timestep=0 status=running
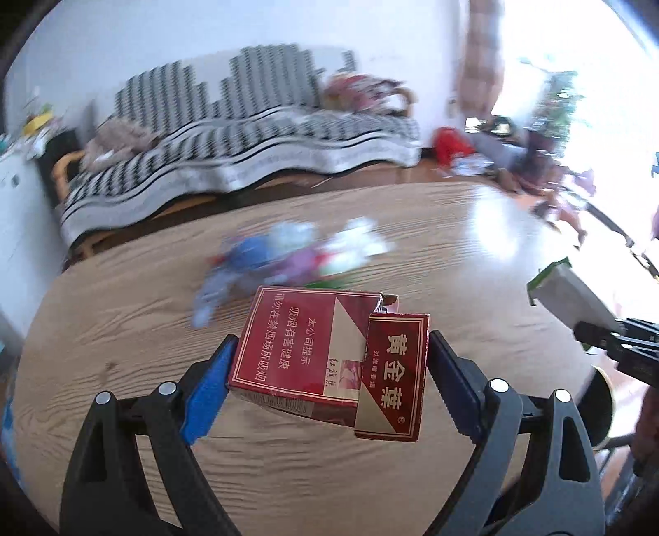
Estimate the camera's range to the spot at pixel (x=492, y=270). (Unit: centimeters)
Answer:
33.4
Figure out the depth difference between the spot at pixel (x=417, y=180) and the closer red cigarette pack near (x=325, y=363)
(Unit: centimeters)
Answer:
154.9
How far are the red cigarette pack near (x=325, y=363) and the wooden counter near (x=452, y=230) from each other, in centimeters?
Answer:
39.5
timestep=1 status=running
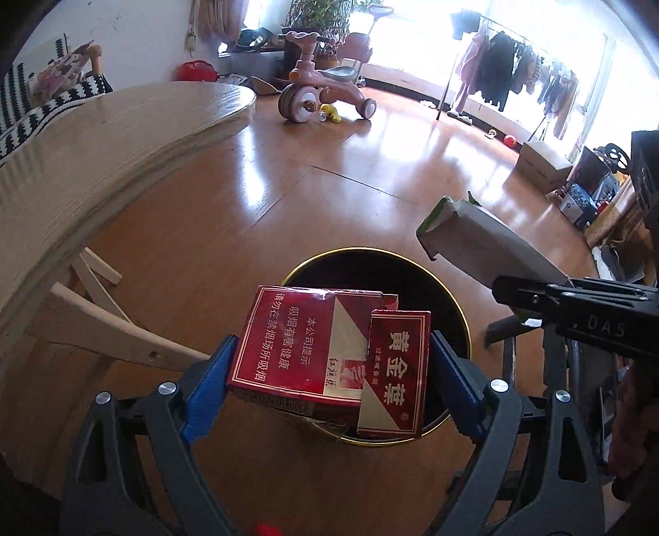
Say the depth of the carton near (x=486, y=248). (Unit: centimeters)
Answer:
14.4
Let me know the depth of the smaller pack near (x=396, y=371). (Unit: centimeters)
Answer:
9.1
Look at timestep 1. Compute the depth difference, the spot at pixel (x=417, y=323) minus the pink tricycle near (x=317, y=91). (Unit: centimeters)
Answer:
-106.0
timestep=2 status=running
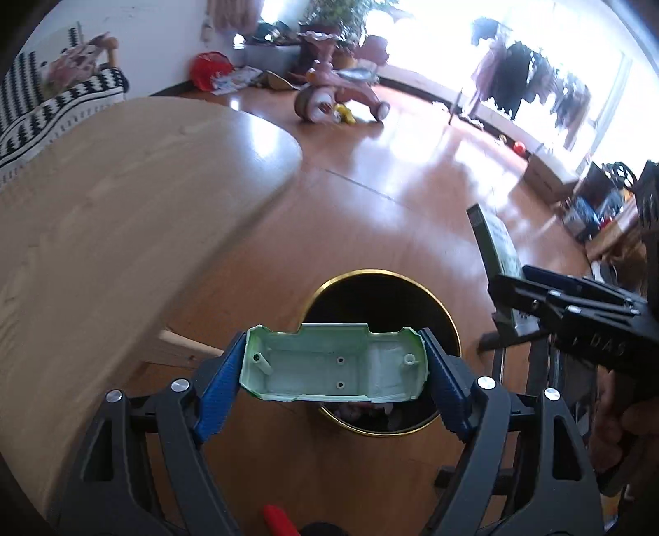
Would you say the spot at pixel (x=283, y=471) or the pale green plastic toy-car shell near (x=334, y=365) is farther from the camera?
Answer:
spot at pixel (x=283, y=471)
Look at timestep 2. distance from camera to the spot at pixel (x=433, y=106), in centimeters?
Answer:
220.4
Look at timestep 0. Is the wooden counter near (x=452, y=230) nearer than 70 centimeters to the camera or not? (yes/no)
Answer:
yes
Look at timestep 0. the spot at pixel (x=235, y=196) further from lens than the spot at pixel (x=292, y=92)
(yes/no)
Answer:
no
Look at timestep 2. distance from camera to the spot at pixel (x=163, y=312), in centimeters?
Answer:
10.9
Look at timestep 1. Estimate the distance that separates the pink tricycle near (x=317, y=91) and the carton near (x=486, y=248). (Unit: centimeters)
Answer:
141.4
